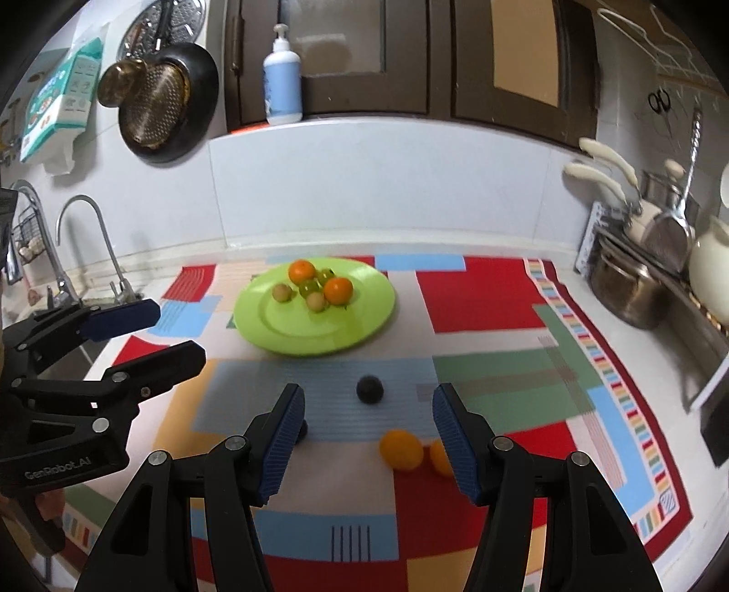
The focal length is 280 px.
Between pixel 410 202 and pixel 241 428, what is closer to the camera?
pixel 241 428

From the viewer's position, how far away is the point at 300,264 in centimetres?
40.0

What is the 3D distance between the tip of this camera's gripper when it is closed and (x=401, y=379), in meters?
0.160

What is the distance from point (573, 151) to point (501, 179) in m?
0.235

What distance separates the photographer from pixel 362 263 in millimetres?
456

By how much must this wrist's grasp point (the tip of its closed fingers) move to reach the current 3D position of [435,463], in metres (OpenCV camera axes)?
(0.052, 0.082, 0.065)

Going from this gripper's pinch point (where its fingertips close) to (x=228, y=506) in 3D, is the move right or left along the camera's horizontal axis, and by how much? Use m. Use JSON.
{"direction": "left", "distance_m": 0.034}

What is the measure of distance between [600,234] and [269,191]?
1.986ft

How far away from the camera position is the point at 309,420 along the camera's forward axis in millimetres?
243

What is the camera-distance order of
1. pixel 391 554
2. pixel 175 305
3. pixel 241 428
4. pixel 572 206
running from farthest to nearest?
pixel 572 206 → pixel 175 305 → pixel 241 428 → pixel 391 554

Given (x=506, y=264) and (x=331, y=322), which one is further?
(x=506, y=264)

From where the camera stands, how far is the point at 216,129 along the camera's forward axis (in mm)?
350

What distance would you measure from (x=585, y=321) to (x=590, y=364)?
10.5cm

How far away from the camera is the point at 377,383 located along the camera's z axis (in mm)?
253

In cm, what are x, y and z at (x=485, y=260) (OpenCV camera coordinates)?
(20.7, -9.3, 46.2)

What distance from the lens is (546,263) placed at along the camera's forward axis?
17.97 inches

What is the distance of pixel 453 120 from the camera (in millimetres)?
393

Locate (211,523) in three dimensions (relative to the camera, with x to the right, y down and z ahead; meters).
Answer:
(-0.035, 0.047, 0.042)

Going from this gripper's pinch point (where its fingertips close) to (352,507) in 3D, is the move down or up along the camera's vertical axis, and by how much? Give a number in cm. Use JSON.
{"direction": "down", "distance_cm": 11.3}

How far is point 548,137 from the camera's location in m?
0.392

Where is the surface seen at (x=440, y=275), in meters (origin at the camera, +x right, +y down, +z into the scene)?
(0.116, -0.061, 0.443)

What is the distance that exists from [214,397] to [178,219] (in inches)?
14.42

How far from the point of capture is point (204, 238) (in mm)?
448

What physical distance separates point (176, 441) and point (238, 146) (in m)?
0.418

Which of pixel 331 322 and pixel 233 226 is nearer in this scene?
pixel 331 322

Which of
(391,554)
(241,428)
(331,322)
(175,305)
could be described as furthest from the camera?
(175,305)

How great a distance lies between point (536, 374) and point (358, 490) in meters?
0.232
